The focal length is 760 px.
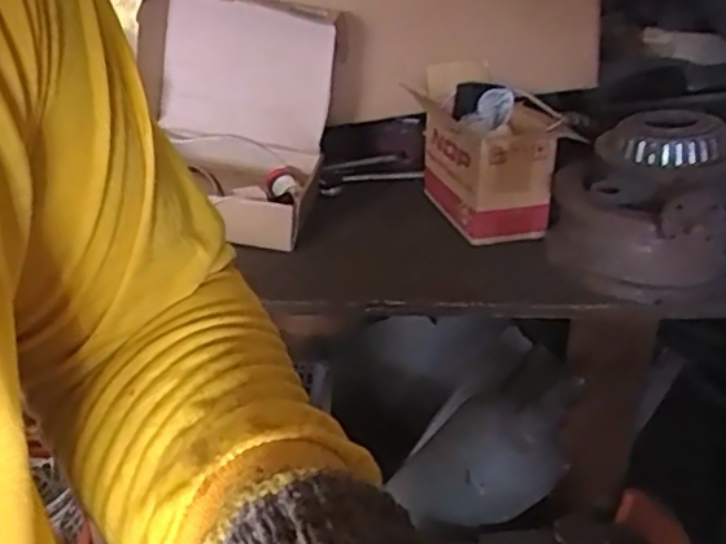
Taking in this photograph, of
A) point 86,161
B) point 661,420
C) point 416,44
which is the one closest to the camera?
point 86,161

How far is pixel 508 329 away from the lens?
4.184ft

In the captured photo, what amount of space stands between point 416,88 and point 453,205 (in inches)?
8.30

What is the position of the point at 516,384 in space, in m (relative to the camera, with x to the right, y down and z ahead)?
(0.243, 0.178, 1.229)

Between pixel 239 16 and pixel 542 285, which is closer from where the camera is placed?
pixel 542 285

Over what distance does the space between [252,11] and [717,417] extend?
0.983 metres

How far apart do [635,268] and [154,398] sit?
78.7 centimetres

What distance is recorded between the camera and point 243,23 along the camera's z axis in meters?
1.083

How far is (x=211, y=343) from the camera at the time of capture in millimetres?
271

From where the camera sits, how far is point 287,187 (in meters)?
1.096

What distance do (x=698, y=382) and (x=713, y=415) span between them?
2.25 inches

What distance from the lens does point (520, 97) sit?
1.122m

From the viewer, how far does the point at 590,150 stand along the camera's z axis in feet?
3.153

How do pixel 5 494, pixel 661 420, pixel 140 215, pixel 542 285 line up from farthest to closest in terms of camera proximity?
1. pixel 661 420
2. pixel 542 285
3. pixel 140 215
4. pixel 5 494

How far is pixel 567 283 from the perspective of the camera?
95.4 cm

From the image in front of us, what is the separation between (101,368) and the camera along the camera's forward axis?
0.927ft

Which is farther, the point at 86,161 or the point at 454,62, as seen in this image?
the point at 454,62

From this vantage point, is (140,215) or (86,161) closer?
(86,161)

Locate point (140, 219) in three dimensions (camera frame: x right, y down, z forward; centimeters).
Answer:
(-7.9, -1.9, 26.9)

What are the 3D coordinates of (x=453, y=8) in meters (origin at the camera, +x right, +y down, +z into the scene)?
(0.139, -0.410, 1.196)

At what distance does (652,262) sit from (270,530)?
82.4 cm

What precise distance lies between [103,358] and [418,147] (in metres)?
0.968

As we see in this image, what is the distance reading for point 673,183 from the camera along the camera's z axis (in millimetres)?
856
